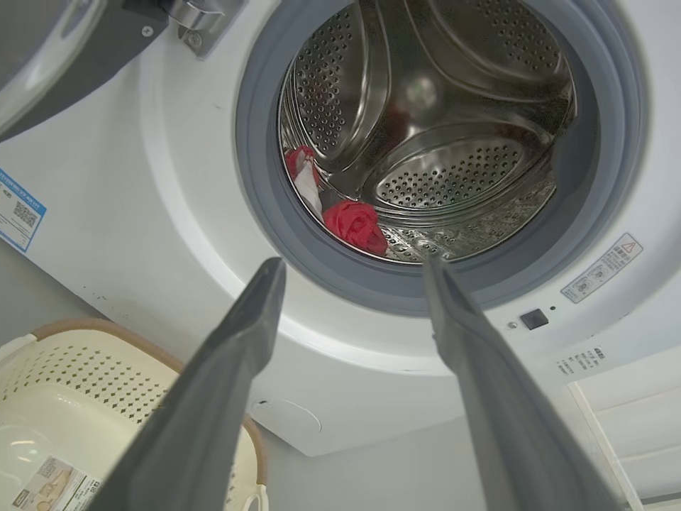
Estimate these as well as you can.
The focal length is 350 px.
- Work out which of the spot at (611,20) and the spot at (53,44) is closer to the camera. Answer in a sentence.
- Checking the spot at (611,20) against the spot at (53,44), the one with less depth is the spot at (53,44).
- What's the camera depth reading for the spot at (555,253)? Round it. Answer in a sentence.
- By my estimate, the spot at (555,253) is 32 cm from the camera.
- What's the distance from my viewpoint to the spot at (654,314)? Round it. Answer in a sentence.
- The picture puts the spot at (654,314) at a depth of 31 cm.
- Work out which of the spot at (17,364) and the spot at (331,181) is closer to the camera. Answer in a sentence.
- Comparing the spot at (17,364) and the spot at (331,181), the smaller distance from the camera belongs to the spot at (17,364).
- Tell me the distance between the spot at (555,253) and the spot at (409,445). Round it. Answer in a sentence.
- The spot at (555,253) and the spot at (409,445) sit about 72 cm from each other.
